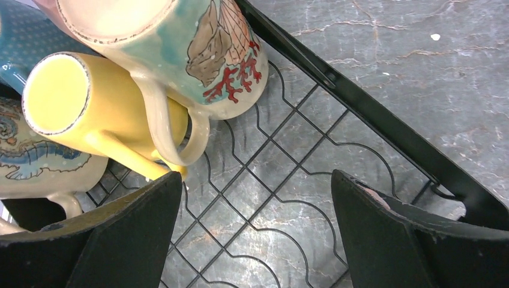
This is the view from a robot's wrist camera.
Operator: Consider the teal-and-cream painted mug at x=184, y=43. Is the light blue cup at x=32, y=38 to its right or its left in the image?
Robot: left
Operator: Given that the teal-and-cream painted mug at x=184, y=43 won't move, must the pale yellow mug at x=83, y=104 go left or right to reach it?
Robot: right
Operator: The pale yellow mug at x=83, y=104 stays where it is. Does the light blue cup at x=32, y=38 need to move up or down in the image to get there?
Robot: down
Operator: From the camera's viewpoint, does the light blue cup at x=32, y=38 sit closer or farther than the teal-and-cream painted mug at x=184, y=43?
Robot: farther
